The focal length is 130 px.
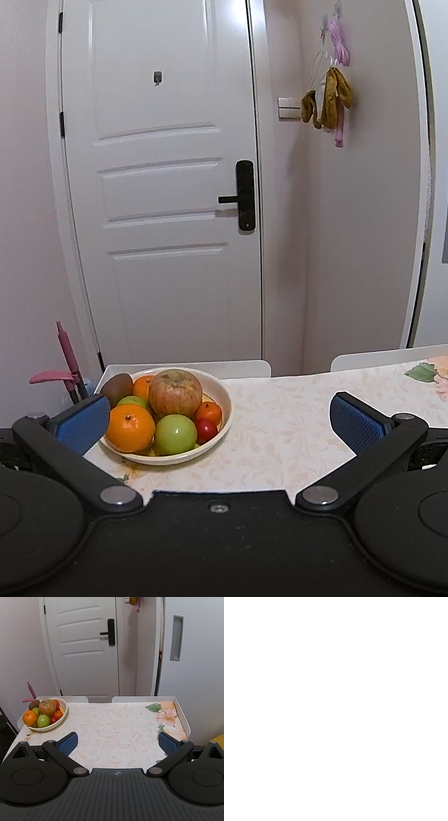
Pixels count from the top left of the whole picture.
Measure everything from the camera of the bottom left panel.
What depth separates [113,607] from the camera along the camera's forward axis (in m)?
0.936

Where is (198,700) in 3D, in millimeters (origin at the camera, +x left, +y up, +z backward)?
(-484, 40, -601)

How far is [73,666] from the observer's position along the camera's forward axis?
1373 millimetres

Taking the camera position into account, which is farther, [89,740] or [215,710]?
[215,710]

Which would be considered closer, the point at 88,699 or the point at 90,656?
the point at 90,656

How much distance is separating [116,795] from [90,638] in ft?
4.478

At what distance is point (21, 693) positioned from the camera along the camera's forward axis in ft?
3.110

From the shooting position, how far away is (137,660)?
1.196 metres

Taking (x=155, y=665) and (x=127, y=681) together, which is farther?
(x=127, y=681)

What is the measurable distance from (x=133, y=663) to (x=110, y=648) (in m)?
0.291

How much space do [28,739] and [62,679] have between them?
122.0 centimetres

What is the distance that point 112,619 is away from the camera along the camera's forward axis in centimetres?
100.8

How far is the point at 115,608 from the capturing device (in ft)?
3.095

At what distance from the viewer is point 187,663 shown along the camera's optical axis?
481 millimetres

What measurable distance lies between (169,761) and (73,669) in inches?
59.06

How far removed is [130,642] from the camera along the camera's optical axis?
1152 mm

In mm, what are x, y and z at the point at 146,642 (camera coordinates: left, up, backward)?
(-191, 375, -641)
